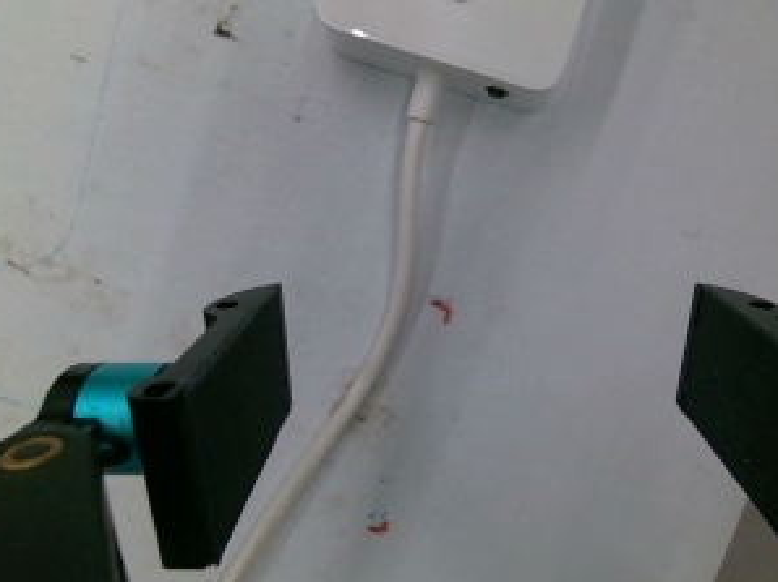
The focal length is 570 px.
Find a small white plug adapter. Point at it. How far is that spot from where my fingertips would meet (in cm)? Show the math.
Where the fingertips would meet: pixel (484, 350), depth ≈ 11.4 cm
Small white plug adapter: pixel (494, 45), depth ≈ 18.7 cm
Forward = object depth − fingertip depth = 18.7 − 11.4 = 7.3 cm
Right of the fingertips ≈ 1.0 cm
Down from the fingertips ≈ -9.6 cm
Straight-line distance = √(forward² + right² + down²) = √(7.3² + 1.0² + (-9.6)²) = 12.1 cm
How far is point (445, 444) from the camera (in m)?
0.234
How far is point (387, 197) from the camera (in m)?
0.222
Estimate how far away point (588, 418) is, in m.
0.232
